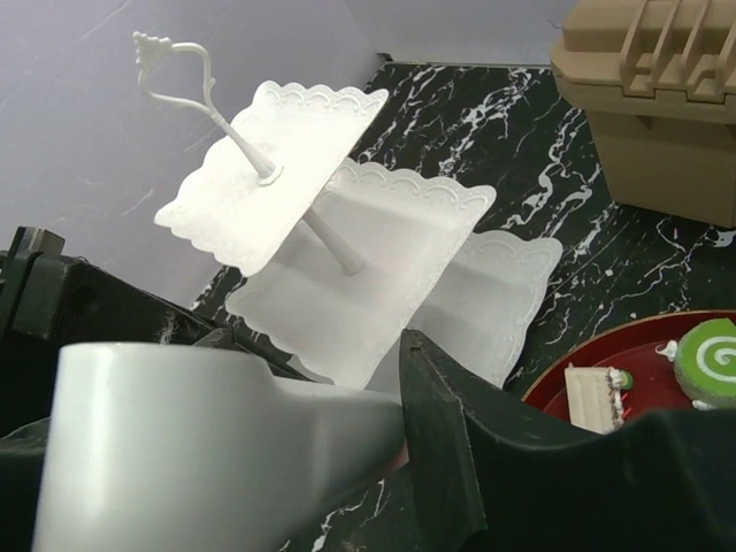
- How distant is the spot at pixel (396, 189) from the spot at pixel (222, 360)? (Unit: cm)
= 40.5
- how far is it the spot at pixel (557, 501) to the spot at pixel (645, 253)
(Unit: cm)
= 47.6
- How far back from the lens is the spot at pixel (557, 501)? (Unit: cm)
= 5.0
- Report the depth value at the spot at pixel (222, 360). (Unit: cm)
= 6.8
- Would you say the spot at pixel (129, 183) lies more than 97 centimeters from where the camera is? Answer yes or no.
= no
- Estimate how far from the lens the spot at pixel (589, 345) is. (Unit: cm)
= 41.4
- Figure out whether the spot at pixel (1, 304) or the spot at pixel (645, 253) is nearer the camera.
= spot at pixel (1, 304)
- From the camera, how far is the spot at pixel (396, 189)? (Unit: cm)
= 46.0
